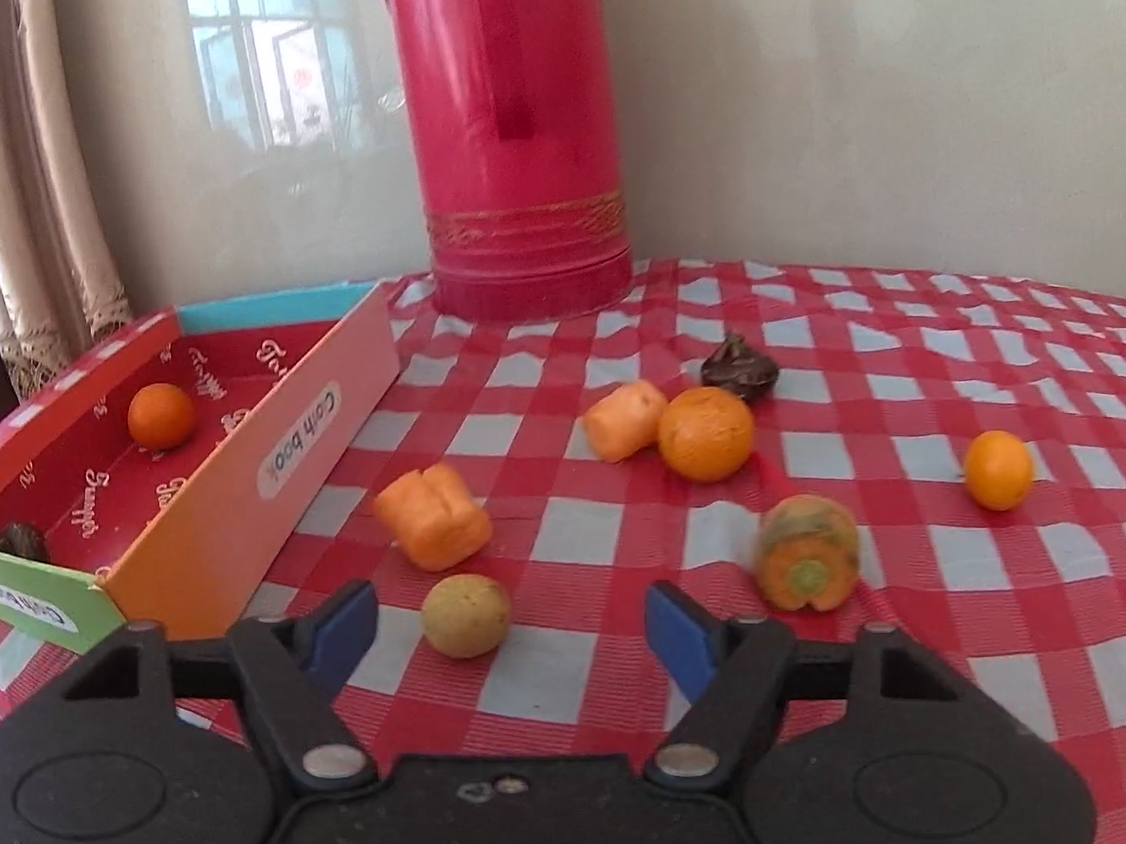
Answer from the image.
> How wide must the gripper open to fit around the small round yellow-brown fruit near (x=467, y=608)?
2.7 centimeters
> what is distance between the small round yellow-brown fruit near (x=467, y=608) and the small orange near (x=708, y=428)
11.2 centimeters
